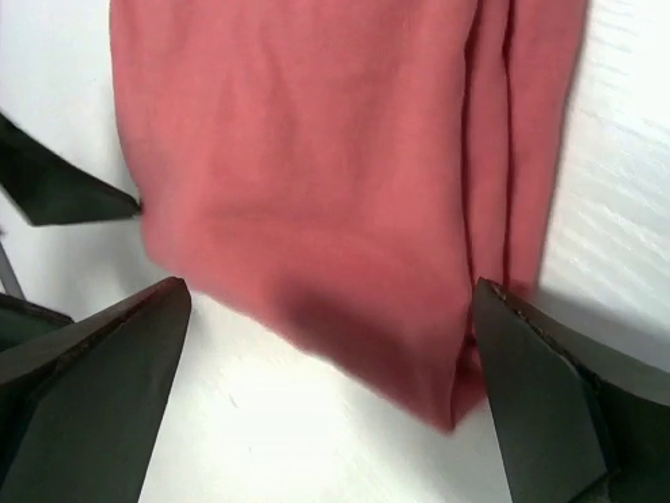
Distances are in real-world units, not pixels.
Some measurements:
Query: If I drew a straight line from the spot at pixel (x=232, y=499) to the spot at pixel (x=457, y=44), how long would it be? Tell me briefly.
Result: They're about 10.5 inches apart.
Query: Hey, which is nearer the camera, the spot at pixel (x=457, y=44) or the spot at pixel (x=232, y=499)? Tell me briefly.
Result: Pretty sure it's the spot at pixel (x=457, y=44).
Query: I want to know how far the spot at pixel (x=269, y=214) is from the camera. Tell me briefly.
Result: It's roughly 8.0 inches from the lens.
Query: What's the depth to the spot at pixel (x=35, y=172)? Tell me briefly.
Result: Somewhere near 12.0 inches.
